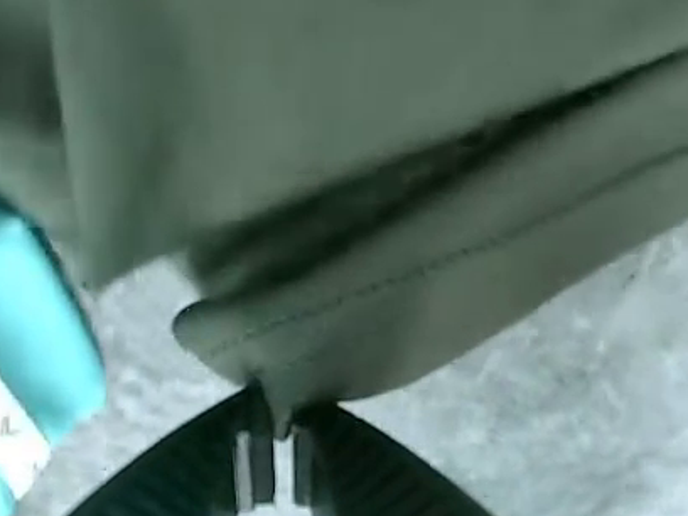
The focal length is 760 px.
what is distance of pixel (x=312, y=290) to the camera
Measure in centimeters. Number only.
13.4
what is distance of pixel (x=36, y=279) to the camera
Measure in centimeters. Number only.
13.2
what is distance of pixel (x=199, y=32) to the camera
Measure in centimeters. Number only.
11.2
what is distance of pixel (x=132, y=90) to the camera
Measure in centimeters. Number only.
11.2
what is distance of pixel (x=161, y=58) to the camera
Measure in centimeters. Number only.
11.2
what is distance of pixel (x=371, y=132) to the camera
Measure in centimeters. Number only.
12.5
